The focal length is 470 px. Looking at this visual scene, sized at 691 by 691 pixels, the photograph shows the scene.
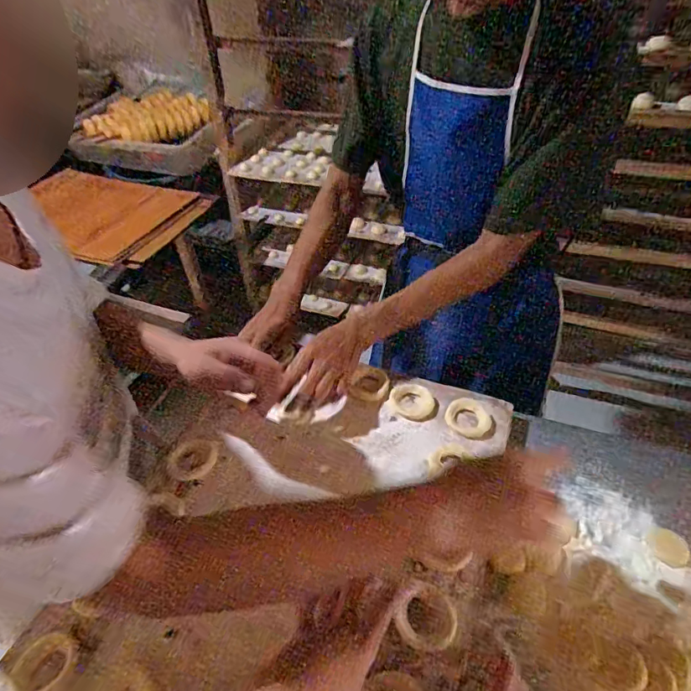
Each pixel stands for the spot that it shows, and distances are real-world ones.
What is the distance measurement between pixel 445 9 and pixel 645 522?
2.408 feet

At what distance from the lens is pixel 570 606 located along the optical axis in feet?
1.656

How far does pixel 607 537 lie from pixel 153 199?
59.50 inches

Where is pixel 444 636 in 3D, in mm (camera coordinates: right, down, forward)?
(100, 292, 467)

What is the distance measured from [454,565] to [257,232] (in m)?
1.558

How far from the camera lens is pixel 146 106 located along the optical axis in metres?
1.865

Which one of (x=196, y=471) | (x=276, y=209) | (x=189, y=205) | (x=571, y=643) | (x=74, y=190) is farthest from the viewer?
(x=276, y=209)

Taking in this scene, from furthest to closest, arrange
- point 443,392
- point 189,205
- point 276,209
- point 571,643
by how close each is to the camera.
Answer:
point 276,209 → point 189,205 → point 443,392 → point 571,643

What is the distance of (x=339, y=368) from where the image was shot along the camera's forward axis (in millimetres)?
632

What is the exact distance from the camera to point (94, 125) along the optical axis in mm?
1826

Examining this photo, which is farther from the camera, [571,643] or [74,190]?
[74,190]

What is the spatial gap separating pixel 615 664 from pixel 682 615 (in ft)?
0.319

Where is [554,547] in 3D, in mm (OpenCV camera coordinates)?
(251, 242, 557)

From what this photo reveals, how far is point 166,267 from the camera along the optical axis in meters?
1.666

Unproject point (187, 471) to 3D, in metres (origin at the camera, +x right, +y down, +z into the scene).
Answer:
(-0.207, 0.165, 0.610)

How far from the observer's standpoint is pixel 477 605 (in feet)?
1.625

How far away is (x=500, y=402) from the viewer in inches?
26.83

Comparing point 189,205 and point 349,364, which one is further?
point 189,205

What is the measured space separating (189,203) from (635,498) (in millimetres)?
1538

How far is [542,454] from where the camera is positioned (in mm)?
653

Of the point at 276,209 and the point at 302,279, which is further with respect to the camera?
the point at 276,209

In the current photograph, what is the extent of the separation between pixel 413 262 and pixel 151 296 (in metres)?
1.081

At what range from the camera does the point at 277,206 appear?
1777 millimetres
